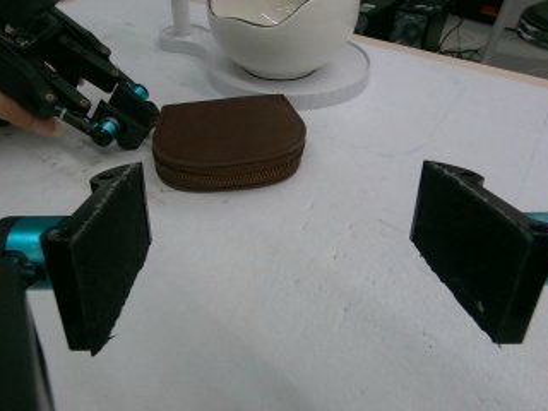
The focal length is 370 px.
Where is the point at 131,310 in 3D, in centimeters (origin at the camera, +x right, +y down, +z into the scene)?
(-7.2, 5.3, 18.4)

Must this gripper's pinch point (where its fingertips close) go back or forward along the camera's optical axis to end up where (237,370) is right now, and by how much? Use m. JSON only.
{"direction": "forward", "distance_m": 0.052}

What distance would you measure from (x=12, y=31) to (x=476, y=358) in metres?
0.323

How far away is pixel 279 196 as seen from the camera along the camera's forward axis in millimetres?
249

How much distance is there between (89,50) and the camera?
0.275 metres

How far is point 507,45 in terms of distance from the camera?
222.2 centimetres

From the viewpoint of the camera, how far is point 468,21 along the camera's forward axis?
2.553 metres

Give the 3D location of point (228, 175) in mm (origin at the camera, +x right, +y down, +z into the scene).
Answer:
(-29, -19, 237)

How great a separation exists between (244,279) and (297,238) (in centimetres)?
4.3

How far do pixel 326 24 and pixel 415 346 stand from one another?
0.794 feet

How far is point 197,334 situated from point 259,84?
0.783 ft

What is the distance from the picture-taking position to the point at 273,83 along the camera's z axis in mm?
342

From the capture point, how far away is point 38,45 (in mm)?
245

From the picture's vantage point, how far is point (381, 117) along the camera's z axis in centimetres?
32.6

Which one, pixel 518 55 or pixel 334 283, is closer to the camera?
pixel 334 283

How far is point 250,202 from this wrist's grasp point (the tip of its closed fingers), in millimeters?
132

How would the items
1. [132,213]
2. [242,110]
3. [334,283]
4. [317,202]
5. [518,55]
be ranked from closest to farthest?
[132,213]
[334,283]
[317,202]
[242,110]
[518,55]

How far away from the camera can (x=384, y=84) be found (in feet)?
1.219

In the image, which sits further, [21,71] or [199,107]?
[199,107]

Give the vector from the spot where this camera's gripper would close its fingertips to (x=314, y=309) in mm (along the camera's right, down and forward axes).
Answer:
(18, 46, 76)

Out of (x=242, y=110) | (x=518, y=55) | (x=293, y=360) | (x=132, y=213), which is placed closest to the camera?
(x=132, y=213)

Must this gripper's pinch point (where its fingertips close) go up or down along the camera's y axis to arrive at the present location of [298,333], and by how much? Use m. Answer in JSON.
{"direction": "down", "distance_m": 0.055}

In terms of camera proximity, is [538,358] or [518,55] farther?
[518,55]

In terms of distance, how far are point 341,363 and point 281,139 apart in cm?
14.3

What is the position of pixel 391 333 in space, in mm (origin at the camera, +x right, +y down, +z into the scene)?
(56, 61, 181)

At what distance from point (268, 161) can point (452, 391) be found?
15.4 cm

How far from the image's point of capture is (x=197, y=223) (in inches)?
9.00
